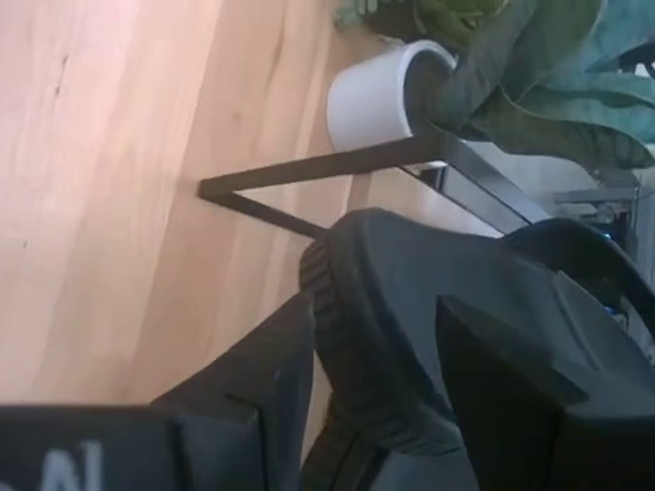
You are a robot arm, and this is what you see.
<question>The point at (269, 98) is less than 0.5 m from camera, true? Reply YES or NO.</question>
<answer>YES</answer>
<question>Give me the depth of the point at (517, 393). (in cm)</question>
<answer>About 6.7 cm</answer>
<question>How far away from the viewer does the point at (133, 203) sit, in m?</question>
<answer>About 0.251 m</answer>
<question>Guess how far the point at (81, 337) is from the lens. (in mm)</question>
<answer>About 234 mm</answer>
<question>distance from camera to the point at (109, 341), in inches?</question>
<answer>About 9.6 in</answer>
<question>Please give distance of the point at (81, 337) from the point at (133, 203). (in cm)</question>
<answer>About 7.8 cm</answer>
